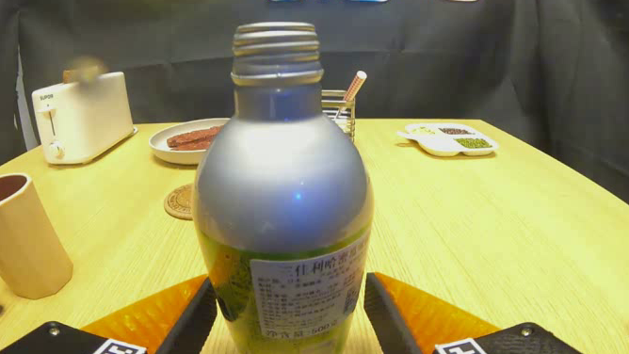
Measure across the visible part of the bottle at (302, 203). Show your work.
Actual size ≈ 5.7 cm
Edge pixels: (194, 203), (372, 203)
Apparent size = 372 − 194 = 178 px
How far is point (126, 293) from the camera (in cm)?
19.9
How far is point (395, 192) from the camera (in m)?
0.340
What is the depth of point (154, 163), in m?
0.461
